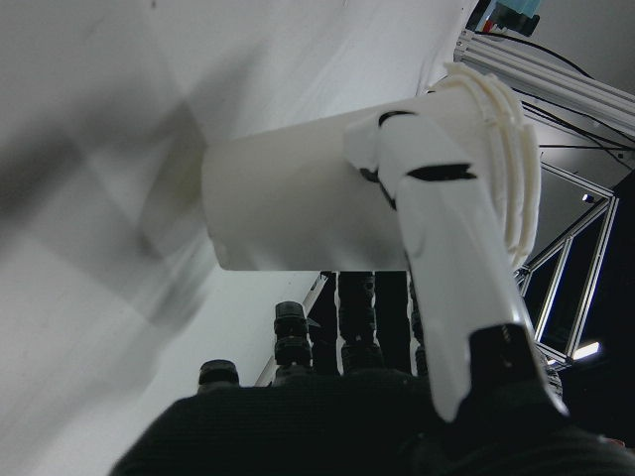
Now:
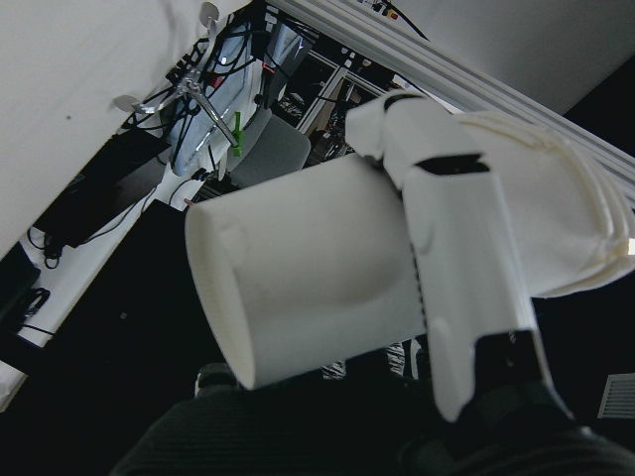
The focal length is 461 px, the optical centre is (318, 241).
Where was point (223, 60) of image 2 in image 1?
hidden
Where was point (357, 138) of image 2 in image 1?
moved
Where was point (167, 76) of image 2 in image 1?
hidden
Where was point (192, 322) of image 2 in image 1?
hidden
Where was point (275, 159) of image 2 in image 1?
hidden
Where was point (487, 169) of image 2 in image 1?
on the gripper
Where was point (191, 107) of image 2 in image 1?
hidden
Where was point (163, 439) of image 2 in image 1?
on the gripper
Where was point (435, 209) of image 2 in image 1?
moved
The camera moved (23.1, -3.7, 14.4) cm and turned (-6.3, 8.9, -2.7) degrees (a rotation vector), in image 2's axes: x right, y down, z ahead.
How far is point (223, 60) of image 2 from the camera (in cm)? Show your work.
In image 1: hidden, so can't triangulate
Estimated depth: about 83.4 cm
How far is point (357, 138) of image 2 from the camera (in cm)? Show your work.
In image 1: it moved, so can't triangulate
Estimated depth: about 12.5 cm
